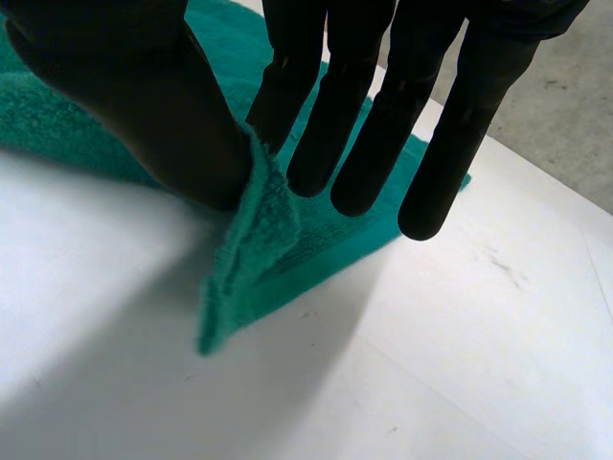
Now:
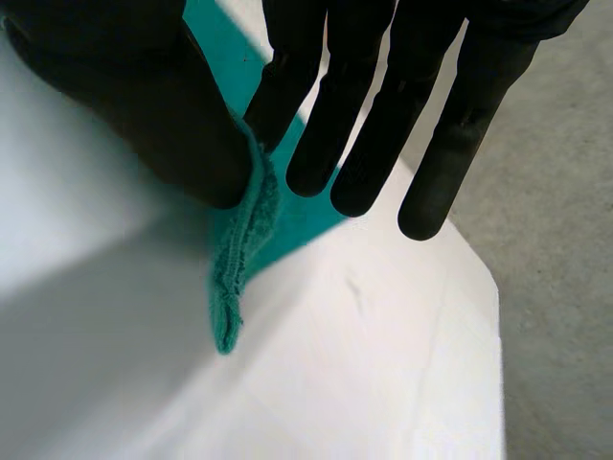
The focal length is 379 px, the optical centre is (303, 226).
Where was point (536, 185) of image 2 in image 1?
out of view
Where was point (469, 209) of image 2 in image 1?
[569, 154]
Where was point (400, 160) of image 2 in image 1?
hidden
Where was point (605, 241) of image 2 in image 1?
out of view
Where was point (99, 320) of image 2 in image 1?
[274, 357]
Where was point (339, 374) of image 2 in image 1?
[532, 363]
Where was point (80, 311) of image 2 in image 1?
[253, 351]
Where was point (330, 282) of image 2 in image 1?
[476, 261]
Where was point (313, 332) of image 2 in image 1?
[485, 320]
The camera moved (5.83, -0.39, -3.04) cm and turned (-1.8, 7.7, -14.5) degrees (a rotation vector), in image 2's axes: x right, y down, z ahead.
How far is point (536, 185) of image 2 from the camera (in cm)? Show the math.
Match in image 1: out of view, so can't triangulate
Depth ≈ 60.1 cm
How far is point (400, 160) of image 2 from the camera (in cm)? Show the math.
Match in image 1: hidden, so can't triangulate
Depth ≈ 67.3 cm
